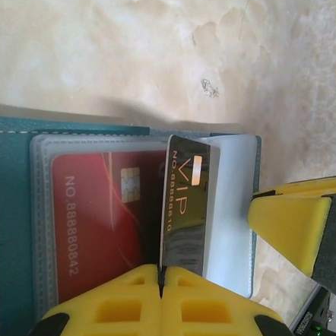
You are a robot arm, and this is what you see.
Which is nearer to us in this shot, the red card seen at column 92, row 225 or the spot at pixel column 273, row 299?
For the red card seen at column 92, row 225 versus the spot at pixel column 273, row 299, closer to the camera is the red card seen at column 92, row 225.
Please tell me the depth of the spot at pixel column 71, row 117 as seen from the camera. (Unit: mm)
The camera sees the spot at pixel column 71, row 117 at a depth of 89 millimetres.
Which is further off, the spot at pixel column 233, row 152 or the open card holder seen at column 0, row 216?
Looking at the spot at pixel column 233, row 152 and the open card holder seen at column 0, row 216, the one further back is the spot at pixel column 233, row 152.
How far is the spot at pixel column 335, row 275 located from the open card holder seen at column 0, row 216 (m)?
Between the spot at pixel column 335, row 275 and the open card holder seen at column 0, row 216, the distance is 0.129 metres.
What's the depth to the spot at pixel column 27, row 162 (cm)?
The spot at pixel column 27, row 162 appears at a camera distance of 7.4 centimetres.
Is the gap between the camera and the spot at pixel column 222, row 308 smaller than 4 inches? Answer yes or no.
yes
